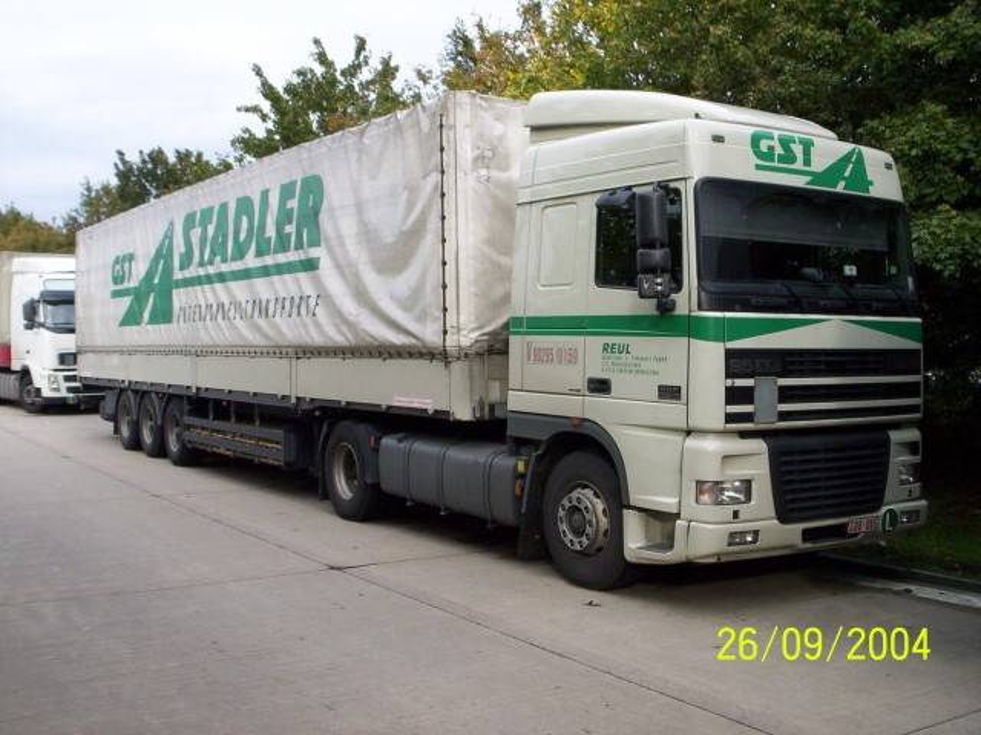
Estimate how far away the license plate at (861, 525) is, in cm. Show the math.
Endpoints: (846, 528), (880, 522)
True span ≈ 25.0 cm
Span in the image = √((880 − 846)² + (528 − 522)²) = 35 px
Focal length ≈ 1080 px
Depth = focal length × true span ÷ span in the image = 1080 × 25.0 ÷ 35 = 771.4 cm
